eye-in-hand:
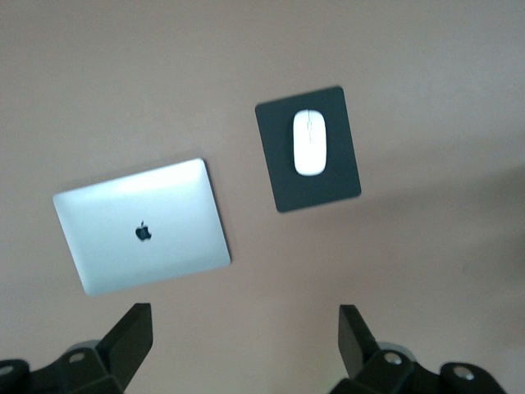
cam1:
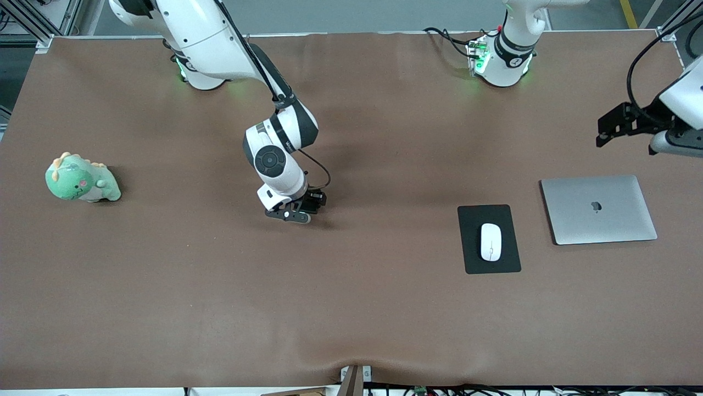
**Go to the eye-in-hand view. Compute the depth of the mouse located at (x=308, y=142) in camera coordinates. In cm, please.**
From the look of it, the mouse located at (x=308, y=142) is 56.2 centimeters from the camera.

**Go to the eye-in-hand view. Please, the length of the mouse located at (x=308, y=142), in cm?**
The estimated length of the mouse located at (x=308, y=142) is 11.7 centimeters.

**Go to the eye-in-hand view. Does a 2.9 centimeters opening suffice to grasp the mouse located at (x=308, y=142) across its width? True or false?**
false

